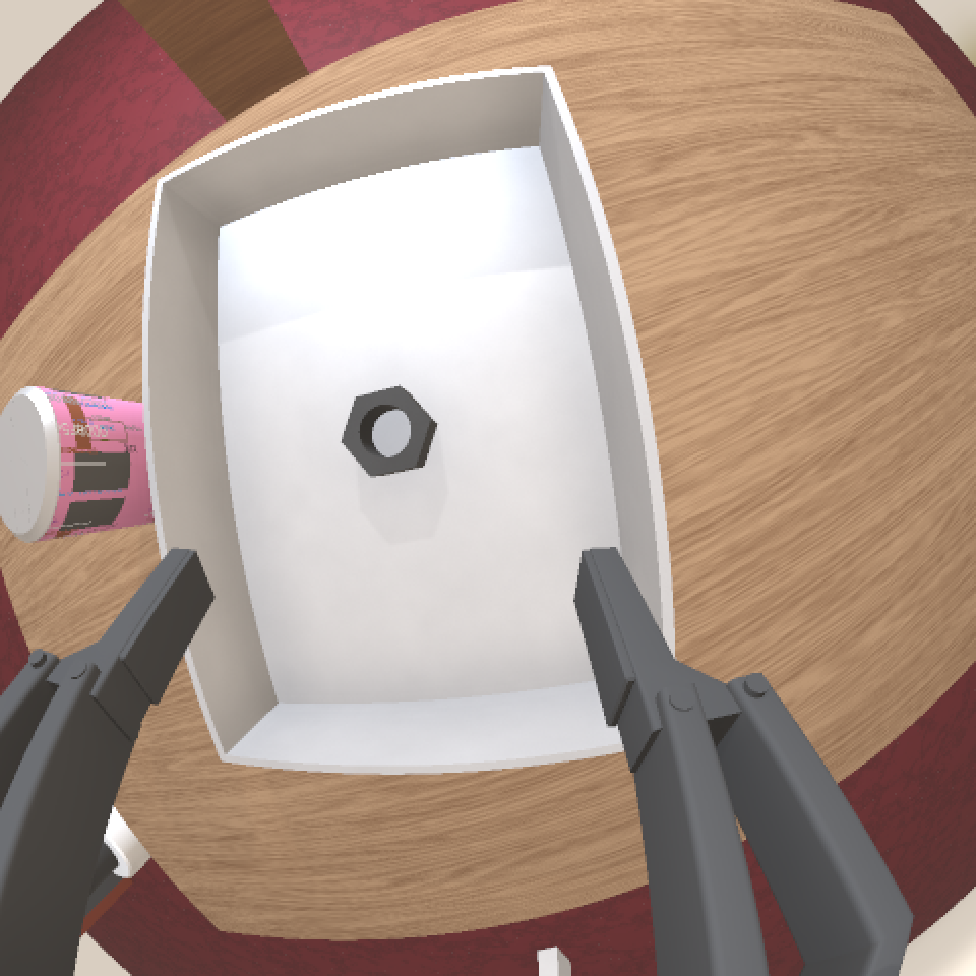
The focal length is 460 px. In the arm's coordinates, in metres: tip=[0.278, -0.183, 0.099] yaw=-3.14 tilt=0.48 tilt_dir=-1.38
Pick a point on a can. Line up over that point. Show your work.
Can: pixel (70, 464)
Going straight down, the gripper lands at: (447, 522)
Gap right in the image ≈ -0.134 m
Gap up in the image ≈ 0.032 m
Image right, in the arm's axes = (cos(yaw), sin(yaw)) = (cos(-3.14), sin(-3.14)) = (-1.000, -0.002)
Image up, in the arm's axes = (-sin(yaw), cos(yaw)) = (0.002, -1.000)
Move = gap right × image right + gap up × image up = -0.134 × (-1.000, -0.002) + 0.032 × (0.002, -1.000) = (0.134, -0.032) m
New position = tip + move = (0.278, -0.183) + (0.134, -0.032) = (0.412, -0.215) m
Length of the move = √(0.134² + (-0.032)²) = 0.138 m
Lined up before the move (within 0.02 m)? 0.138 ≥ 0.02, so no
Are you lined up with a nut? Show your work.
Nut: pixel (367, 421)
Going straight down, the gripper lands at: (447, 522)
Gap right in the image ≈ -0.037 m
Gap up in the image ≈ 0.050 m
Image right, in the arm's axes = (cos(yaw), sin(yaw)) = (cos(-3.14), sin(-3.14)) = (-1.000, -0.002)
Image up, in the arm's axes = (-sin(yaw), cos(yaw)) = (0.002, -1.000)
Move = gap right × image right + gap up × image up = -0.037 × (-1.000, -0.002) + 0.050 × (0.002, -1.000) = (0.037, -0.050) m
New position = tip + move = (0.278, -0.183) + (0.037, -0.050) = (0.315, -0.233) m
Length of the move = √(0.037² + (-0.050)²) = 0.062 m
Lined up (within 0.02 m)? 0.062 ≥ 0.02, so no
